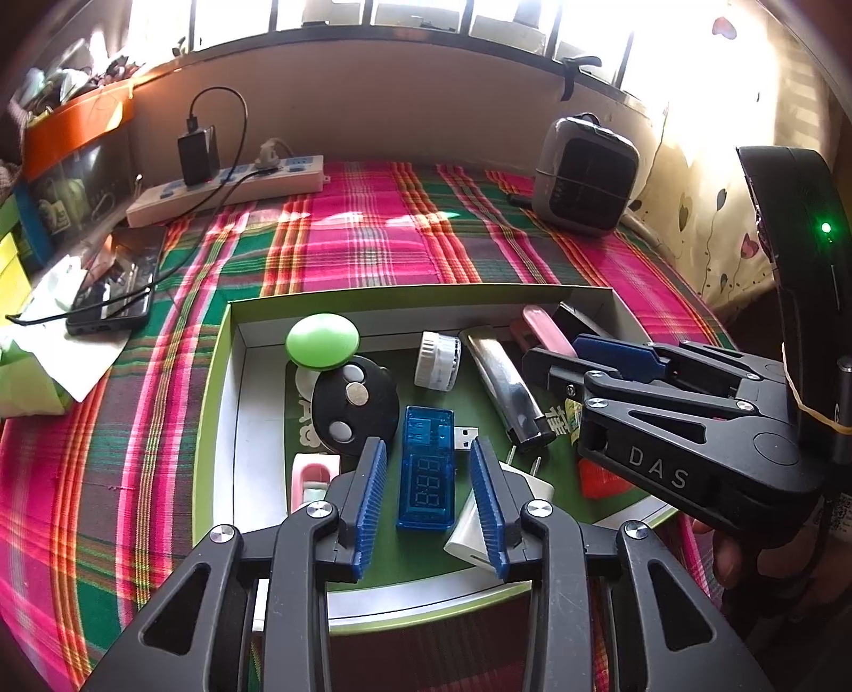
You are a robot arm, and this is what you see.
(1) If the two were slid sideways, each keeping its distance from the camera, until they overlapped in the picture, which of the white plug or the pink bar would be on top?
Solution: The white plug
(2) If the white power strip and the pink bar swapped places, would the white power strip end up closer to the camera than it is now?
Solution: Yes
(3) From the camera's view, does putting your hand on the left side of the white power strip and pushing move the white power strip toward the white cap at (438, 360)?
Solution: Yes
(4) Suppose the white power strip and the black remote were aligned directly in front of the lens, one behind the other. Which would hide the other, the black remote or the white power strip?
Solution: The black remote
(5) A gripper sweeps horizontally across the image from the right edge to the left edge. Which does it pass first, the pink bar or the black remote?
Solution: The pink bar
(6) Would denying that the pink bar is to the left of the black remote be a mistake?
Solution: No
